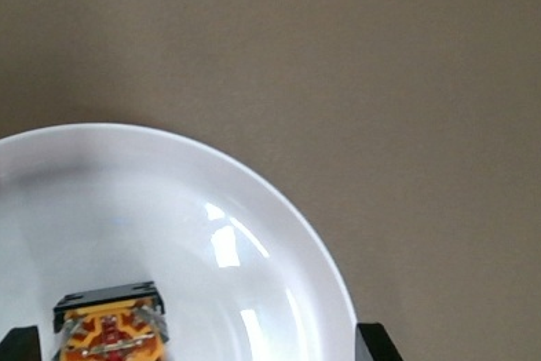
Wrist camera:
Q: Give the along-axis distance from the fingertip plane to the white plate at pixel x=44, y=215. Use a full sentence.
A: The axial distance from the jaws to the white plate is 22 millimetres.
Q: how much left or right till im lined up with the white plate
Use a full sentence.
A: Seen from the wrist camera, the white plate is offset from the fingertips by 53 millimetres to the left.
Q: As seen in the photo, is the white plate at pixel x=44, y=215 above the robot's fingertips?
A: Yes.
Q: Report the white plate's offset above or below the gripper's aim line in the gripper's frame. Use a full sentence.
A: In the gripper frame, the vertical correction needed to align with the white plate is 33 millimetres up.
